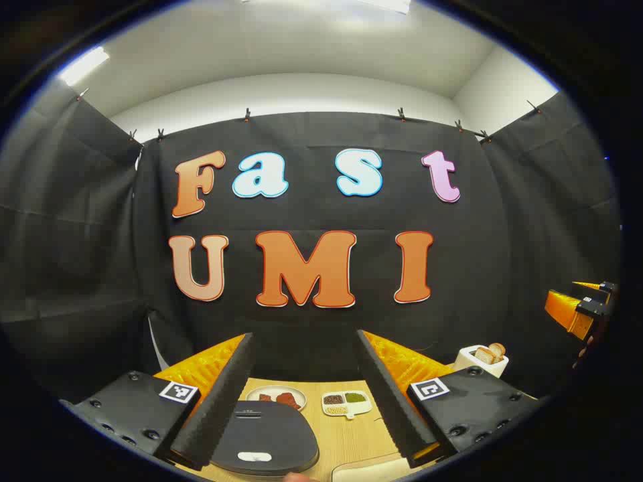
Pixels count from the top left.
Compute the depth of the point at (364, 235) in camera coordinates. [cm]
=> about 79.9 centimetres
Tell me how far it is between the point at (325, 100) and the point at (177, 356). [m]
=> about 1.888 metres
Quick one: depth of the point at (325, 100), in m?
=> about 1.032 metres
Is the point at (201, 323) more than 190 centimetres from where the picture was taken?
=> no
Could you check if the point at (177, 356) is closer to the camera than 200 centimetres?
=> yes
